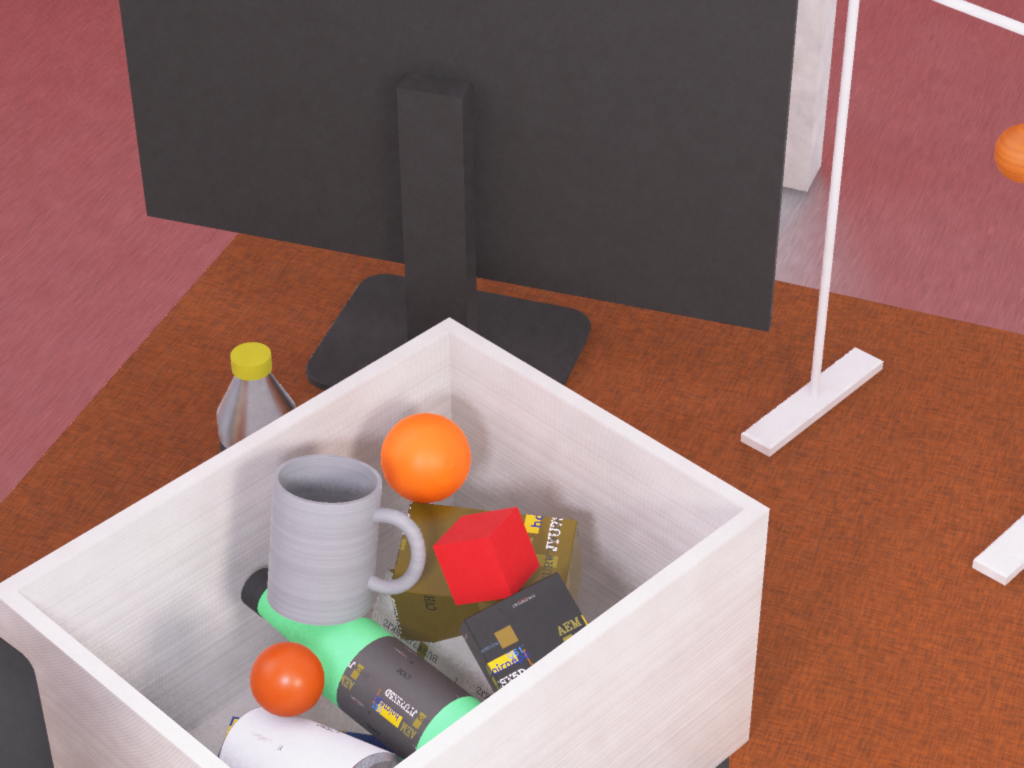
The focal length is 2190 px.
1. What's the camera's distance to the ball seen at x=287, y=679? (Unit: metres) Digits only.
1.36
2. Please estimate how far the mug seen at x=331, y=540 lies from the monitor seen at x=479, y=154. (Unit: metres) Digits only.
0.47
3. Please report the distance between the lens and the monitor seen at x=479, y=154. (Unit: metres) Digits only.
1.78
